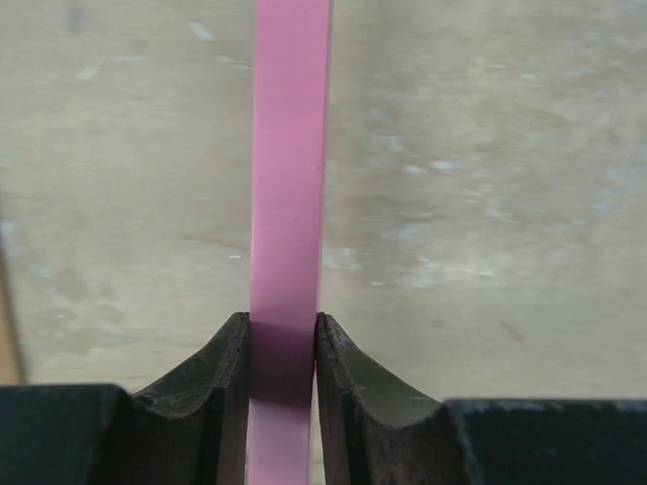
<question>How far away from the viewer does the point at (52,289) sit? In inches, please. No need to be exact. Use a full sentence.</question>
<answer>The camera sees the point at (52,289) at a depth of 8 inches.</answer>
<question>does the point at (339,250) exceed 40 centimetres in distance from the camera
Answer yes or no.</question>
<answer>no</answer>
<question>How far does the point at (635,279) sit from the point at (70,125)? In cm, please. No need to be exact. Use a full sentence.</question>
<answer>As the crow flies, the point at (70,125) to the point at (635,279) is 26 centimetres.</answer>
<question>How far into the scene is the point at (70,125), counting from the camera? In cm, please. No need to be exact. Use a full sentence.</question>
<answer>The point at (70,125) has a depth from the camera of 18 centimetres.</answer>
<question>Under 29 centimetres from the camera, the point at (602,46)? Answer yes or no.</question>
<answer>yes</answer>
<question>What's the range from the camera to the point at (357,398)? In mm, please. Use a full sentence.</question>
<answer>The distance between the lens and the point at (357,398) is 75 millimetres.</answer>
